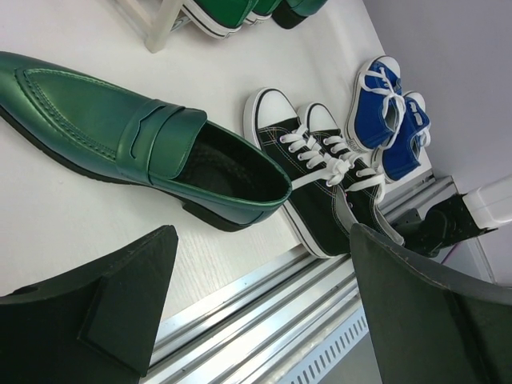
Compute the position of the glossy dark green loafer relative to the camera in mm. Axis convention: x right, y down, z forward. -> (-128, -50, 273)
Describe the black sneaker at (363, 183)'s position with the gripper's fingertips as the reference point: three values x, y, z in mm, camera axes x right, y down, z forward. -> (141, -31, 279)
